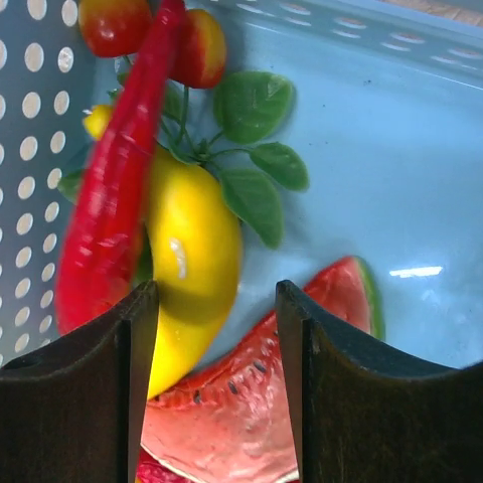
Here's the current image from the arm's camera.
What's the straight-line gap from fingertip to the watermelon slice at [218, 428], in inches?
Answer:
3.0 in.
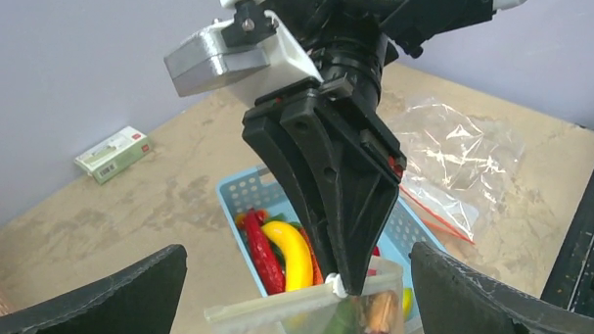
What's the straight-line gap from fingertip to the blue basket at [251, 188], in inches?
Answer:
16.3 in.
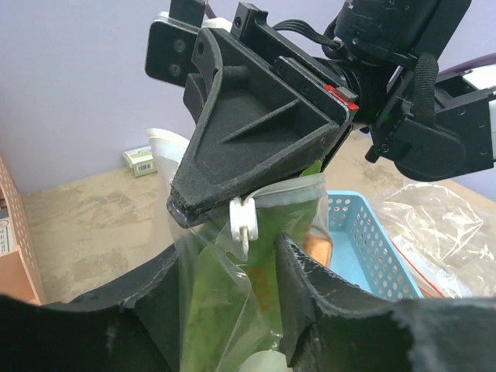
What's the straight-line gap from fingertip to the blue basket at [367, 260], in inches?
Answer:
14.5 in.
